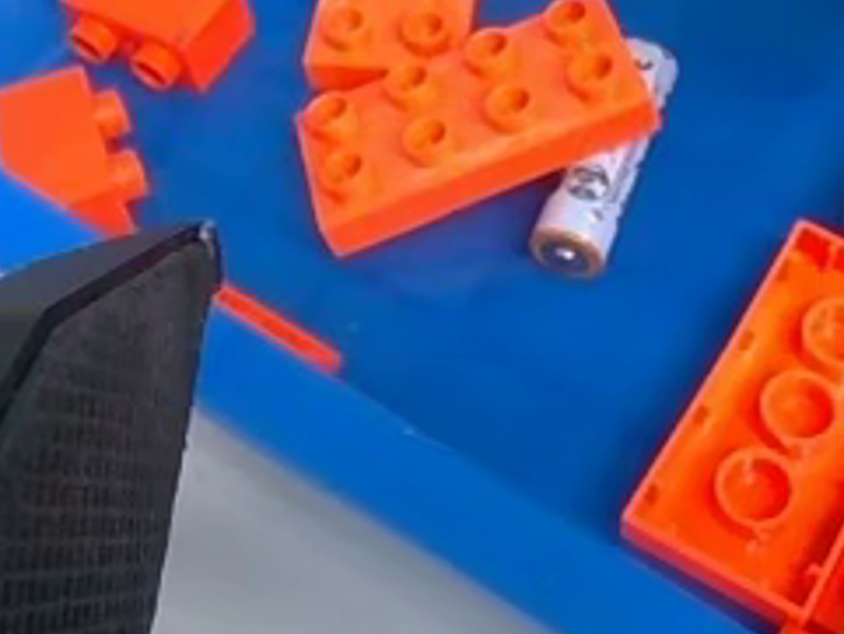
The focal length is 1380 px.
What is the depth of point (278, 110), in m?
0.258
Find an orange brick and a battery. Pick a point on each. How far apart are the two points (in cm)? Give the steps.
Orange brick: at (544, 92), depth ≈ 23.4 cm
Battery: at (576, 232), depth ≈ 22.6 cm
Offset across the image ≈ 2.4 cm
Depth offset = 23.4 − 22.6 = 0.8 cm
Straight-line distance = √(offset across the image² + depth offset²) = √(2.4² + 0.8²) = 2.5 cm
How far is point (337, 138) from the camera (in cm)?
23.6
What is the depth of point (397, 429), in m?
0.159
